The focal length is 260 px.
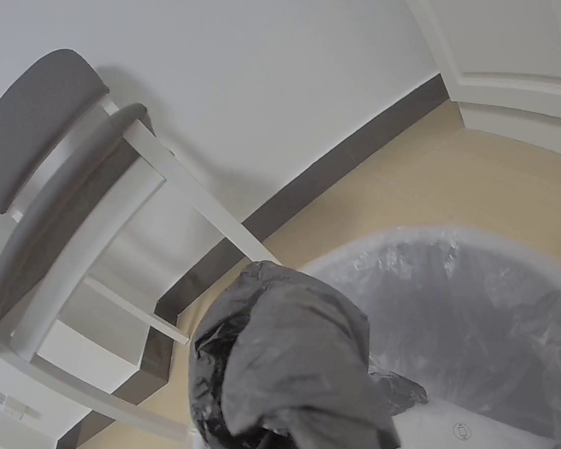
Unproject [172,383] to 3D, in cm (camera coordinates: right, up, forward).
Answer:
(-31.2, -42.5, 62.5)

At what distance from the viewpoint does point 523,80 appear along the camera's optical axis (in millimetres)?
329

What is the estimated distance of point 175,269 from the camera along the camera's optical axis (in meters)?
0.828

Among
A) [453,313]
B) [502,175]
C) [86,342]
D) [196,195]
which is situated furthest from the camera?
[86,342]

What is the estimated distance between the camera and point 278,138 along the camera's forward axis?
0.751 m

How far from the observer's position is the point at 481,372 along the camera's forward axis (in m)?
0.131

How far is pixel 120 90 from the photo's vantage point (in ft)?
2.030

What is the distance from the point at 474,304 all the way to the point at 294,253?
0.572m

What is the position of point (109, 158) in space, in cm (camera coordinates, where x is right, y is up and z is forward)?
(-18.7, 7.7, 26.6)

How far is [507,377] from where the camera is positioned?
111 millimetres

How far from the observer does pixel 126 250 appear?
774mm

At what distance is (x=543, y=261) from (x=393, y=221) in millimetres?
468

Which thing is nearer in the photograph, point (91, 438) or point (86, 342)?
point (86, 342)

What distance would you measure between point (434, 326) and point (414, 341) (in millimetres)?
23

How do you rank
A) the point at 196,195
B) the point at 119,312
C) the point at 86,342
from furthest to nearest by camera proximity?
the point at 119,312 > the point at 86,342 > the point at 196,195

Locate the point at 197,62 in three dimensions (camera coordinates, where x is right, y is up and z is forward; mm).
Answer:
(-217, 419, 632)

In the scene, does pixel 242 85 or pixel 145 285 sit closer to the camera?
pixel 242 85

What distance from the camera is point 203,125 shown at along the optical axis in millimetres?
702

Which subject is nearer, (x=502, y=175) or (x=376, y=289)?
(x=376, y=289)

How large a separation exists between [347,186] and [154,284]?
2.272ft

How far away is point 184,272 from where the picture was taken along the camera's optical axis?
0.837m

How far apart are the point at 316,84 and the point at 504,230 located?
0.599m

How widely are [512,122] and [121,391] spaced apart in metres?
1.216
